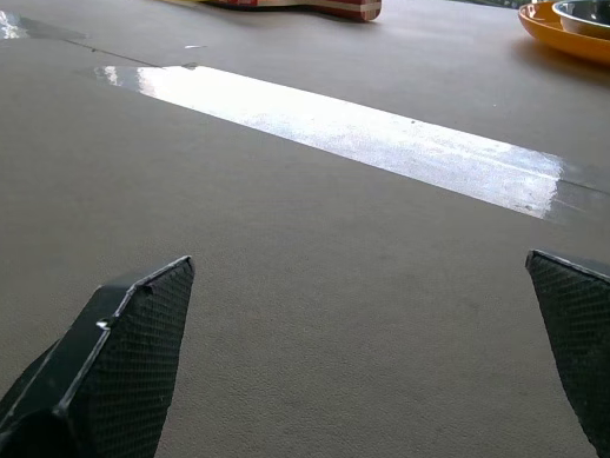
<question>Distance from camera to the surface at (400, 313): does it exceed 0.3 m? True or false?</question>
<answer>false</answer>
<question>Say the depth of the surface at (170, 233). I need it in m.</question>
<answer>It's 0.19 m away.</answer>
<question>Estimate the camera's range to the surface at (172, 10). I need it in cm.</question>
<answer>Roughly 51 cm.</answer>
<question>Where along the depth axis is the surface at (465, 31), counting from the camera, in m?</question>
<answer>0.48 m.</answer>
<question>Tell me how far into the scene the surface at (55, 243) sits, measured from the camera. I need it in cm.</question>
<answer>Depth: 18 cm.</answer>
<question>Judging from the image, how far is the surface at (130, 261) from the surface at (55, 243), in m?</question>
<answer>Estimated: 0.03 m.</answer>
